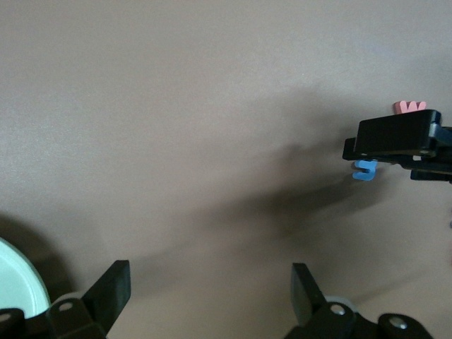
* **vertical aim offset for the mint green plate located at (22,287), gripper frame:** down 2.1in
* **the mint green plate along-axis distance ahead of gripper:** 3.4in
* **the mint green plate offset left or right of the jaws:** left 7.2in
